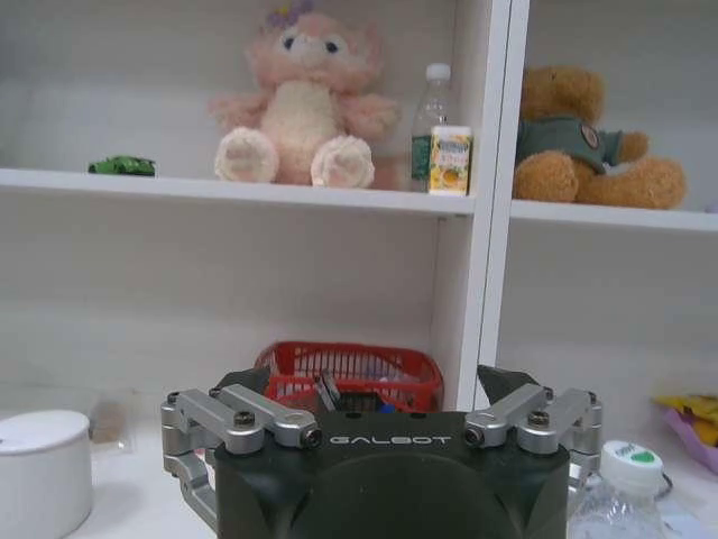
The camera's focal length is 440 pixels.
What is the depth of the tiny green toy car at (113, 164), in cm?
52.2
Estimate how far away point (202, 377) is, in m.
0.74
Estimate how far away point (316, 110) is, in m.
0.56
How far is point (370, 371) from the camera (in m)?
0.71
